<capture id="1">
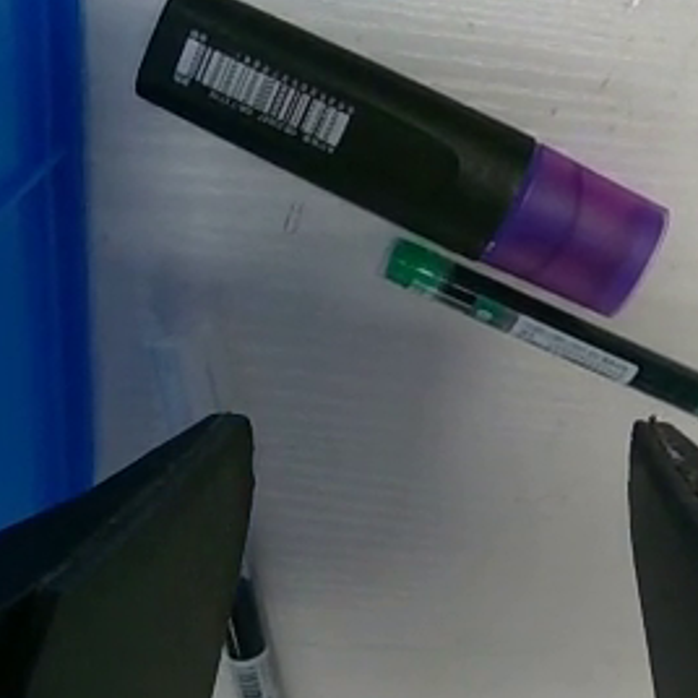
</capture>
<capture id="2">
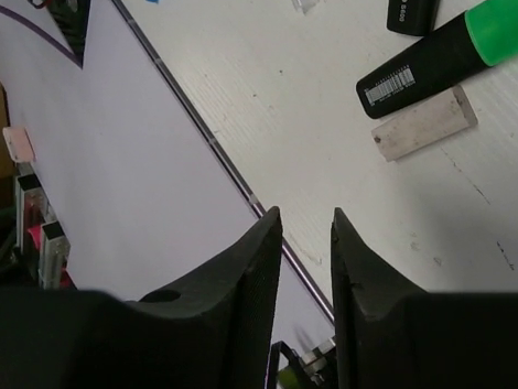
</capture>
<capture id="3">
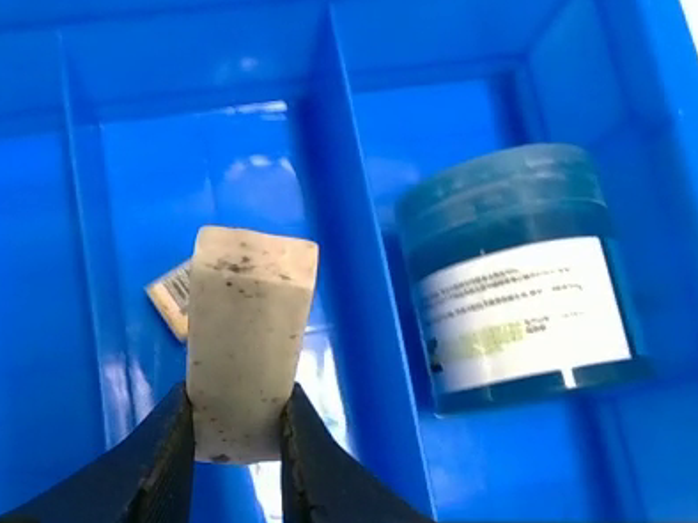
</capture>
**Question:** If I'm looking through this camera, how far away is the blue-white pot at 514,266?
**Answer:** Roughly 193 mm from the viewpoint.

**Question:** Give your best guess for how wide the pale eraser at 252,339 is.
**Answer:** 20 mm, roughly.

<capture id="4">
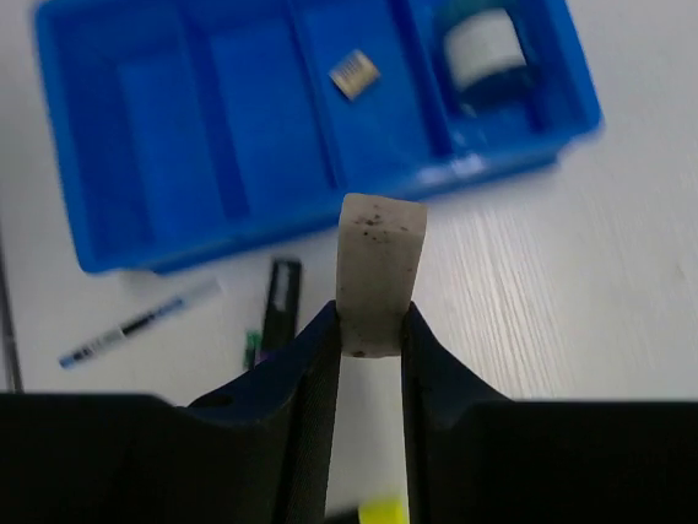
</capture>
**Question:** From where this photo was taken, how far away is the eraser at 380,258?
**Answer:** About 117 mm.

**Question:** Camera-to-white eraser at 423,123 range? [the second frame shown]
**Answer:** Around 218 mm.

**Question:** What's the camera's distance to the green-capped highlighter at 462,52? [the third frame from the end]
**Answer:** About 191 mm.

